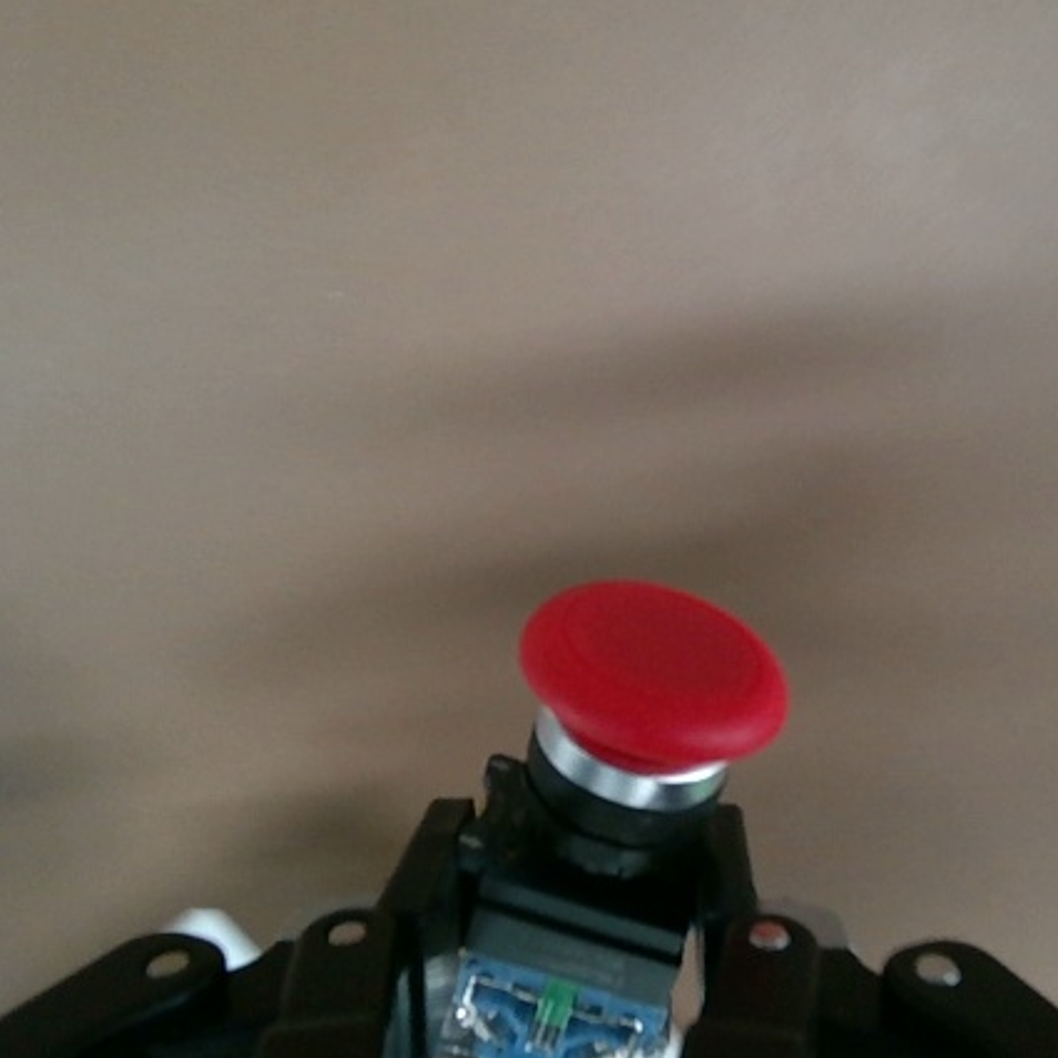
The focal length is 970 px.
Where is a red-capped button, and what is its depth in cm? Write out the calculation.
Pixel: (655, 680)
Edges: (526, 678), (782, 678)
Size in pixels = 782 - 526 = 256 px
Real size ≈ 3.8 cm
Distance = focal length * real size / size in pixels = 970 * 3.8 / 256 = 14.4 cm
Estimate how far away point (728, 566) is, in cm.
41.6
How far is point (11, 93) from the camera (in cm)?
40.9
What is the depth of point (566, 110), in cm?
37.6
